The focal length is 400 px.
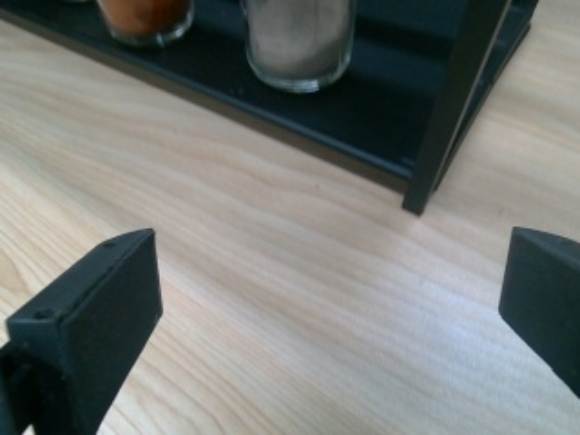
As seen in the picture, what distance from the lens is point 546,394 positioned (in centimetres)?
14.2

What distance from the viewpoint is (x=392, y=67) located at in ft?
0.769

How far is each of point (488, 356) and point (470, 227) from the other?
0.060 metres

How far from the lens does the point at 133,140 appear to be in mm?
226

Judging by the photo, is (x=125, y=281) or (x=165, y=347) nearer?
(x=125, y=281)

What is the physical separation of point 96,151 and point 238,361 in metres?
0.147

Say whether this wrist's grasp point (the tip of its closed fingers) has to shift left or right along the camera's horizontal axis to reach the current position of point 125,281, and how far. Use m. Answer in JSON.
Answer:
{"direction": "left", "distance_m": 0.041}

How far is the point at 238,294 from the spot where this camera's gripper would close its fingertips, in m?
0.070

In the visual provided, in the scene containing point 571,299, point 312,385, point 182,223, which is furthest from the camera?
point 182,223

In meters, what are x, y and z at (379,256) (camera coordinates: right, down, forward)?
(0.040, 0.017, 0.177)

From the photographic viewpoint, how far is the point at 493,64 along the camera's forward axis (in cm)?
23.4

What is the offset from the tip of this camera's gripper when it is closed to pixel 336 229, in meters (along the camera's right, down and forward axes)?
(0.013, -0.001, 0.074)

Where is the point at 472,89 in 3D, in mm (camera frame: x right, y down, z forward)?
(60, -42, 129)

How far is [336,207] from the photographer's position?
19.4 centimetres

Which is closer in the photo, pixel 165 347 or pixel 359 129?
pixel 165 347

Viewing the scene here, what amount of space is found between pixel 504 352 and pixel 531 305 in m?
0.082

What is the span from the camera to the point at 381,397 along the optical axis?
5.66 inches

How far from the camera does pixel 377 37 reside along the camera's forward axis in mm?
255

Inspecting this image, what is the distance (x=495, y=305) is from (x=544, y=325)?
8.9cm

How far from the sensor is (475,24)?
114 mm

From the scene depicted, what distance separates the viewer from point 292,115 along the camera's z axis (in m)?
0.212

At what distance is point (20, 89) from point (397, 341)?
27.7 cm

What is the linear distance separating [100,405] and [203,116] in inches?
7.59

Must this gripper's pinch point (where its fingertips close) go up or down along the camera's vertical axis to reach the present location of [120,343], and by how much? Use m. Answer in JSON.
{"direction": "down", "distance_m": 0.017}

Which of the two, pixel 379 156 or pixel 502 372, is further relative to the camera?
pixel 379 156

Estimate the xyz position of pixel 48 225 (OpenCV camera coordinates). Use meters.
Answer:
(-0.119, 0.004, 0.193)

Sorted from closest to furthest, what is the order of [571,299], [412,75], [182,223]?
[571,299] < [182,223] < [412,75]
